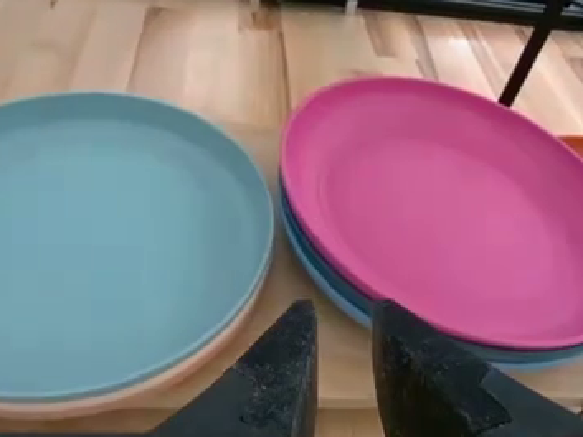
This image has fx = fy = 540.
Prompt: Is it more than 18 centimeters from the camera to the spot at [90, 310]?
Response: yes

Prompt: Of the two, the spot at [104, 183] and the spot at [346, 261], which is closest to the camera?
Response: the spot at [346, 261]

Prompt: What's the depth to the spot at [441, 241]?
Response: 30.1 centimeters

Prompt: which is deeper the spot at [324, 140] or the spot at [342, 419]
Response: the spot at [324, 140]

Prompt: how far away is the spot at [476, 157] from the camera in this shot
Response: 34.9 centimeters

